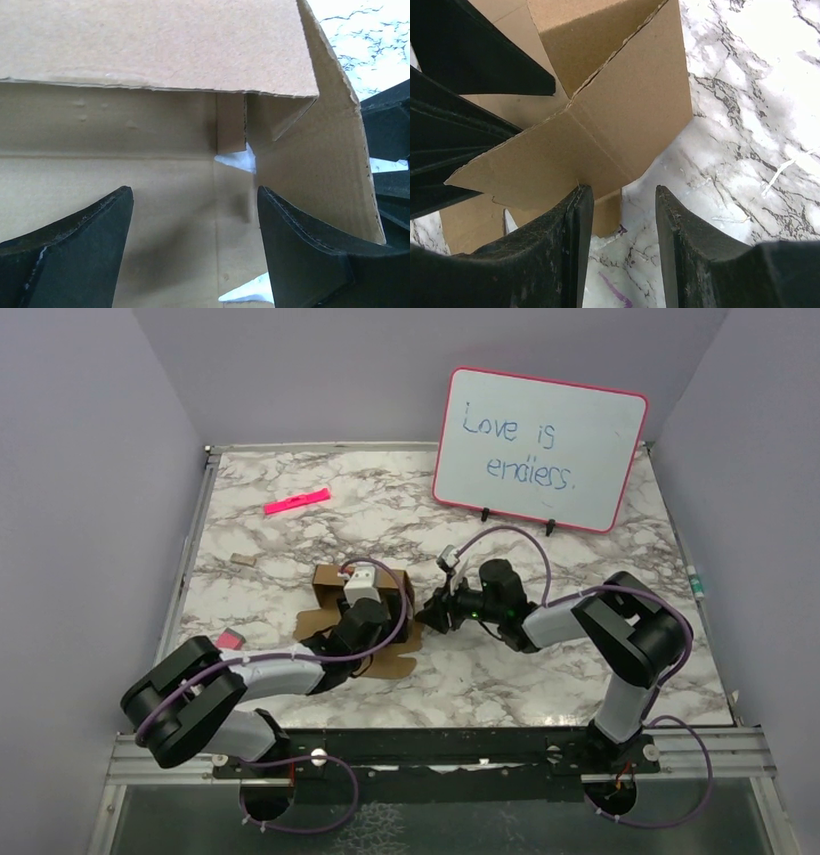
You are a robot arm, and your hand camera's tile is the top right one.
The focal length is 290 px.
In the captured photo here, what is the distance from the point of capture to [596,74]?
9.7 cm

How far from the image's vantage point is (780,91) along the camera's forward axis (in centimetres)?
16.6

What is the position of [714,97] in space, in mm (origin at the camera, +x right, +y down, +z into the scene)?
(62, -35, 180)

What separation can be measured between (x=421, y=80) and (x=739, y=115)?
0.15 metres

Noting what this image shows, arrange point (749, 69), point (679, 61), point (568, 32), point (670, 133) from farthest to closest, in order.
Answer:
1. point (749, 69)
2. point (670, 133)
3. point (679, 61)
4. point (568, 32)

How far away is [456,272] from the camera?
0.04m

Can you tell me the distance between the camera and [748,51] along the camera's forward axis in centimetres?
18.1

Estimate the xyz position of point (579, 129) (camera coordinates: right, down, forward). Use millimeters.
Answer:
(-12, -9, 107)

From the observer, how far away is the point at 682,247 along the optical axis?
0.245 ft

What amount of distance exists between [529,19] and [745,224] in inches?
9.37

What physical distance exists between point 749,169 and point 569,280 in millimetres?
115

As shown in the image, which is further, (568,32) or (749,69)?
(749,69)

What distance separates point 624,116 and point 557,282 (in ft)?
0.21

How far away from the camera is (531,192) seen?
13.2cm

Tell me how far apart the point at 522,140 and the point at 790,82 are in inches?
6.05

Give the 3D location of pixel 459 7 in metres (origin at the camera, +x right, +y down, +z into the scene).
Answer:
(-0.080, -0.076, 0.156)

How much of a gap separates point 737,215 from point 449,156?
0.14 metres

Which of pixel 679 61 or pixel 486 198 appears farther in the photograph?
pixel 486 198

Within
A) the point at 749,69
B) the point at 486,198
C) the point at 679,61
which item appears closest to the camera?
the point at 679,61

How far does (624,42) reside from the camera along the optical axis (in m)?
0.10

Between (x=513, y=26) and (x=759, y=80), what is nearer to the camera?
(x=759, y=80)

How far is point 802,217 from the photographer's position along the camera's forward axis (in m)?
0.14

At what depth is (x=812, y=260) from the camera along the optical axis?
30 mm
